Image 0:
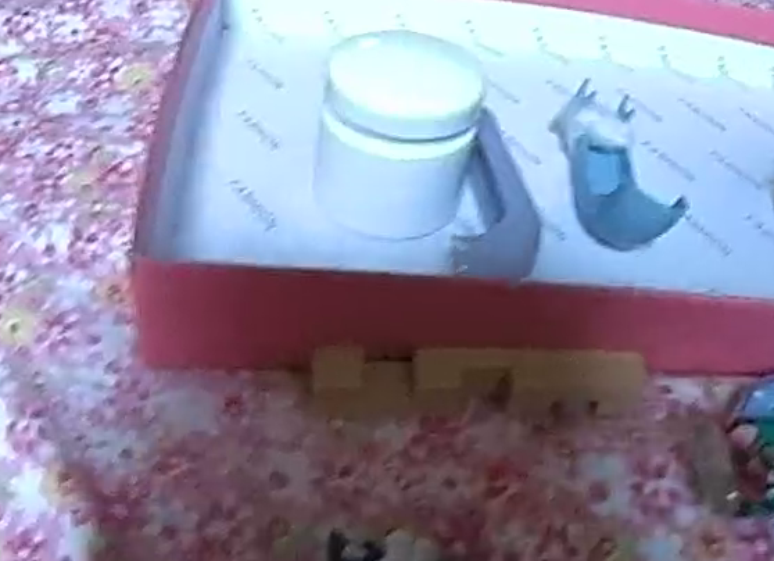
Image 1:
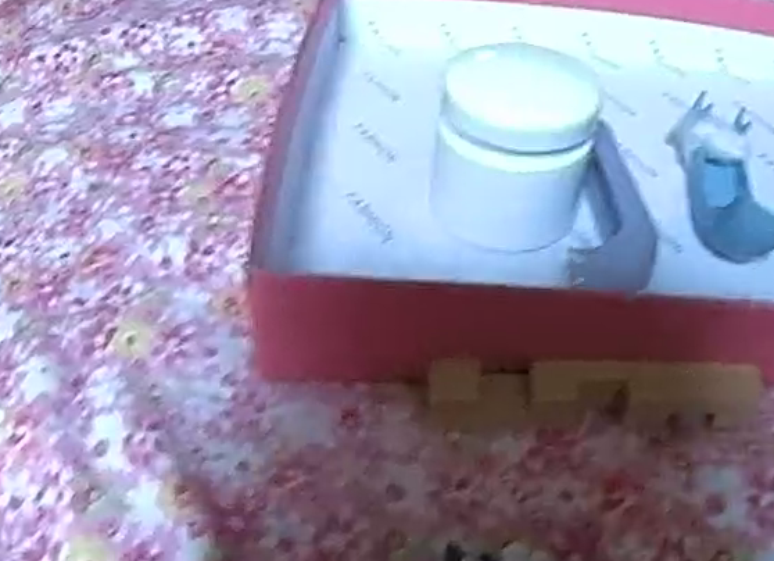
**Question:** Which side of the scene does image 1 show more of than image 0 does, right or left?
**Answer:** left

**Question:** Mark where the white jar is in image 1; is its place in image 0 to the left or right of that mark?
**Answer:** left

